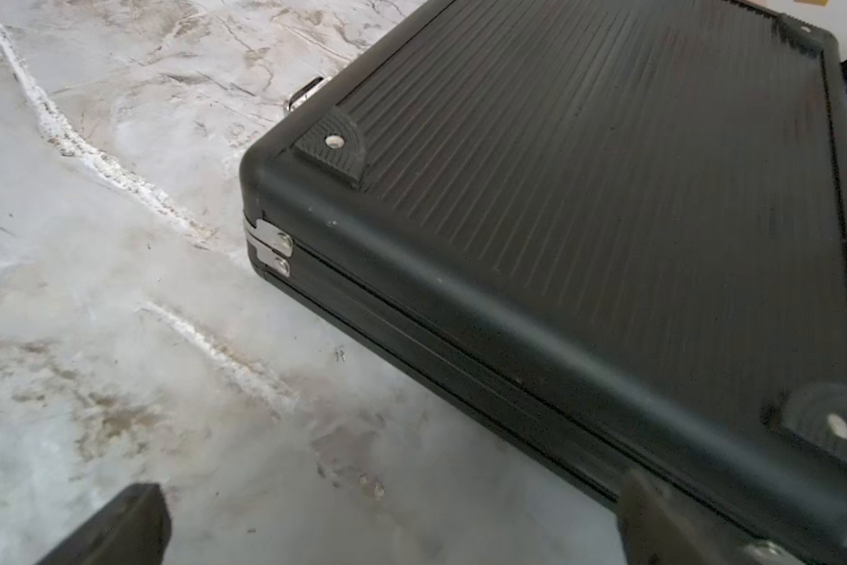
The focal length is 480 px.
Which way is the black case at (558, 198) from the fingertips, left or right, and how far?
53mm right.
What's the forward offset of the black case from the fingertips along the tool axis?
~84mm.
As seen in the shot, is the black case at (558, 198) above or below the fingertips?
Above.
